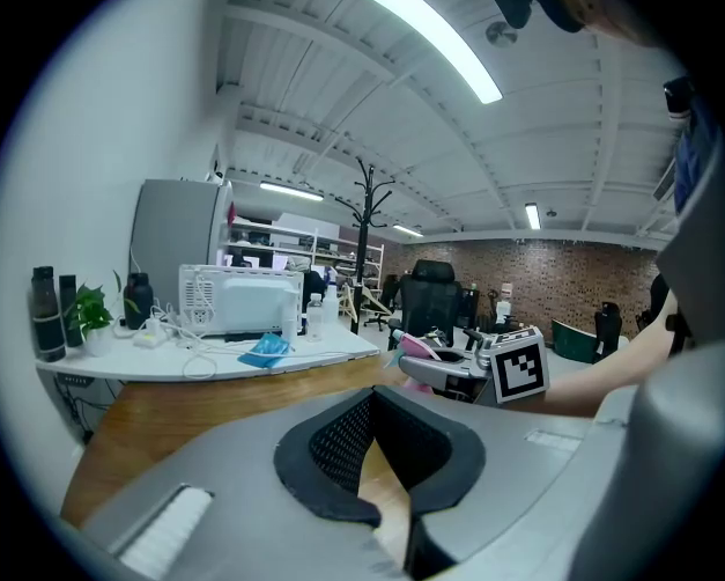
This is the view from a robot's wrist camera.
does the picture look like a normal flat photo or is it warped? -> it's warped like a fisheye shot, with curved lines and dark corners.
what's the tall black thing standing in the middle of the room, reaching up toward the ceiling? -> it's a black coat rack with curved hooks at the top.
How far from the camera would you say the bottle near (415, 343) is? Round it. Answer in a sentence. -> It's roughly 25 centimeters from the lens.
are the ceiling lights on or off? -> switched on
